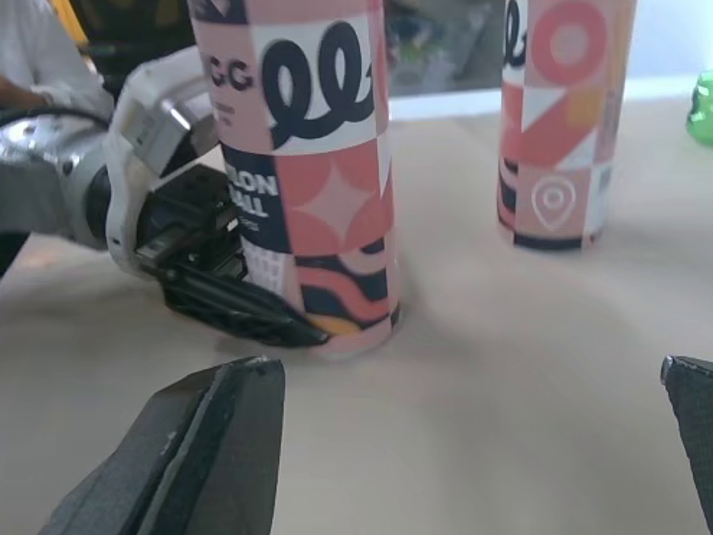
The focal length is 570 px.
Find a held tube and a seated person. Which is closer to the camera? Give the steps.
Held tube: at (313, 157), depth ≈ 20.7 cm
Seated person: at (15, 43), depth ≈ 127.0 cm
Compare the depths: 20.7 < 127.0
Answer: held tube
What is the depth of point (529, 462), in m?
0.205
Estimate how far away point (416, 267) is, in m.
0.326
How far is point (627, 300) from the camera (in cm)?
29.2
